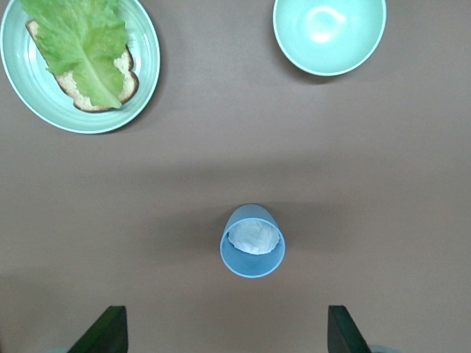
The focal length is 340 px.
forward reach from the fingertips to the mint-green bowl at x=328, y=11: 30.7 centimeters
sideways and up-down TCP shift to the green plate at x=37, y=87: 27.6 centimeters left, then 16.6 centimeters up
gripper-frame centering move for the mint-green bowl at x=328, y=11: 11.3 centimeters right, then 26.5 centimeters up
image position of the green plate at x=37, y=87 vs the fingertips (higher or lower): higher
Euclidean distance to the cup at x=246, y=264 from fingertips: 29.1 centimeters
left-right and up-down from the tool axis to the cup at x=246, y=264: 0.4 centimeters right, then 6.9 centimeters down
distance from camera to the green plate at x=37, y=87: 45.4 centimeters
